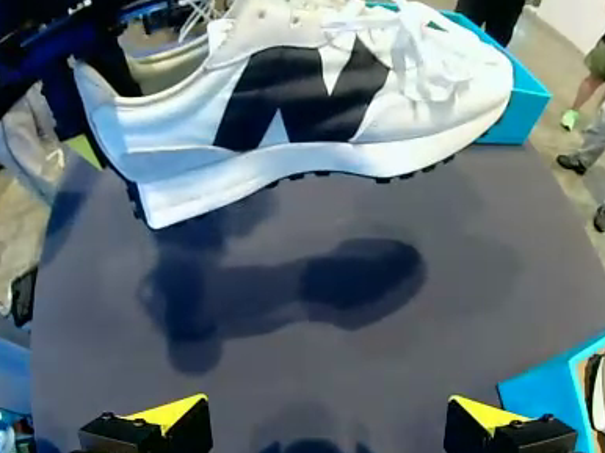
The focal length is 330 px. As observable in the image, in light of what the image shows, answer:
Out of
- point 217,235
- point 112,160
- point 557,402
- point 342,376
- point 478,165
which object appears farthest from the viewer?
point 478,165

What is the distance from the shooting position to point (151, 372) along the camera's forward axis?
1.132 ft

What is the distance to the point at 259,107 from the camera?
6.46 inches

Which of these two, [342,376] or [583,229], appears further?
[583,229]

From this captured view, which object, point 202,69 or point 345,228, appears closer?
point 202,69

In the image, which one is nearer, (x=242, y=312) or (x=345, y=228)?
(x=242, y=312)

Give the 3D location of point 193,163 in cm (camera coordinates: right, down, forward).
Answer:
(-6.3, -3.8, 18.4)

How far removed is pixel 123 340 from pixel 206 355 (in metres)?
0.121

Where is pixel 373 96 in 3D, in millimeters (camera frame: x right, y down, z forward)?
(37, -73, 169)

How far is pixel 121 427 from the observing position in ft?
0.219

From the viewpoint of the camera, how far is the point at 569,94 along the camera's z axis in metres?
2.305

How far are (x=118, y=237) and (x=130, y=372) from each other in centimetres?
20.7

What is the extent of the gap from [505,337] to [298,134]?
37.9cm

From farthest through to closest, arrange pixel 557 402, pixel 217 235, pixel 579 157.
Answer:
pixel 579 157
pixel 217 235
pixel 557 402

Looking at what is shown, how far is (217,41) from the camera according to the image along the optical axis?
0.146 m

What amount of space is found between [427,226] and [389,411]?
0.864ft

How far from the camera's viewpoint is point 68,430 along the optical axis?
293mm

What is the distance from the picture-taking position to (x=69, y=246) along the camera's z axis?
44.7 centimetres

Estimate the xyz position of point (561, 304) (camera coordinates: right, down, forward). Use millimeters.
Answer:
(398, 104, 382)

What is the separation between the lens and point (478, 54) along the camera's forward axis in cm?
17.1

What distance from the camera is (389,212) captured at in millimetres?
467

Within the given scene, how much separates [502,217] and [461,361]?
0.256 m

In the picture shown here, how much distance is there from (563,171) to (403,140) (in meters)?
2.240
